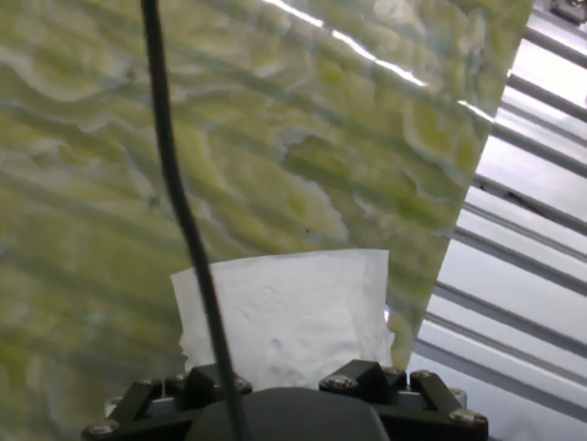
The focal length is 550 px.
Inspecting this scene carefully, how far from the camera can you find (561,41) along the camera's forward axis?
0.407 m

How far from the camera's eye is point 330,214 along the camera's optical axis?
358mm

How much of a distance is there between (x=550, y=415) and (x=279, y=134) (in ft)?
0.848

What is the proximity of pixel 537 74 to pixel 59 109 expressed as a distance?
12.90 inches

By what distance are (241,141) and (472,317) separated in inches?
7.54

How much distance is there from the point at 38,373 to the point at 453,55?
335 millimetres

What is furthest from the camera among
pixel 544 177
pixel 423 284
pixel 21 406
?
pixel 544 177

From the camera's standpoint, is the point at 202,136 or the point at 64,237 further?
the point at 202,136

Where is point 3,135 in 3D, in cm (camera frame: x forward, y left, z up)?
(33.0, 17.3, 5.1)

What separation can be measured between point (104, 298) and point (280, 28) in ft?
0.678

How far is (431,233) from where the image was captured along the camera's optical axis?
1.209 ft

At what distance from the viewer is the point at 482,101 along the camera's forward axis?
388 millimetres

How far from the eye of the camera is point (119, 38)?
35.1cm

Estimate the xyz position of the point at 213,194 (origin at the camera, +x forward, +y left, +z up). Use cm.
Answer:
(34.7, 5.0, 1.7)

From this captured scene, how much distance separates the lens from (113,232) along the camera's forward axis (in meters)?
0.334

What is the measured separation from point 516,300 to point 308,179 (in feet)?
0.536

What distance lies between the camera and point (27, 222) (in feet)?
1.069

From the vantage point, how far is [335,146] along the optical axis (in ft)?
1.199

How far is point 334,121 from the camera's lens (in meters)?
0.367

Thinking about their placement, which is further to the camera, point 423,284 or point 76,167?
point 423,284

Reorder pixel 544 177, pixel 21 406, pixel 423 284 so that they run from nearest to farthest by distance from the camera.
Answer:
pixel 21 406, pixel 423 284, pixel 544 177

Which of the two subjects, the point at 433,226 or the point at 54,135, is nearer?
the point at 54,135

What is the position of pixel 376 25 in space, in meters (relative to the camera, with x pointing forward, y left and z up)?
(0.382, -0.057, 0.135)
